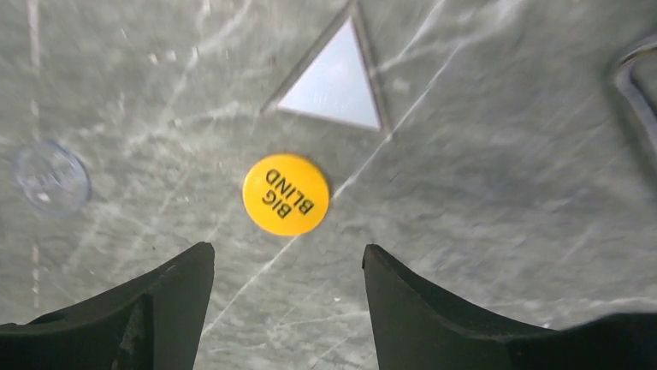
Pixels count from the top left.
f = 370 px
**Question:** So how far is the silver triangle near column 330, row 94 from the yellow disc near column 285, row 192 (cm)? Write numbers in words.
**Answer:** Six centimetres.

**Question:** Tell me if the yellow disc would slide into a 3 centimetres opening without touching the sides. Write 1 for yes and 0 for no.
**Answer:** 0

